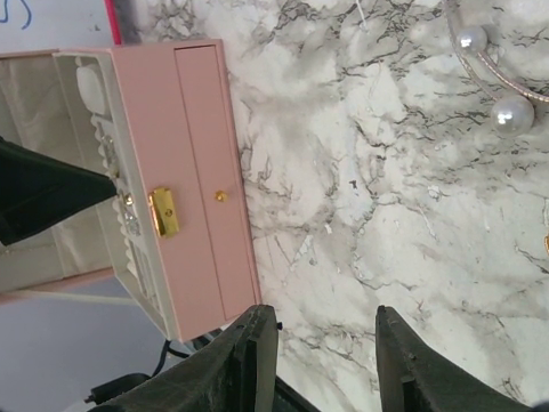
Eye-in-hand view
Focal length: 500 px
Query: The pink jewelry box near [122, 110] sits toward which compass direction, west or east, if this photo was taken with the camera level and looking north?
Result: West.
Query: If the gripper moves right in the camera's view, relative to the pearl near [511, 112] is it heading toward it or away from it?
Result: Toward it.
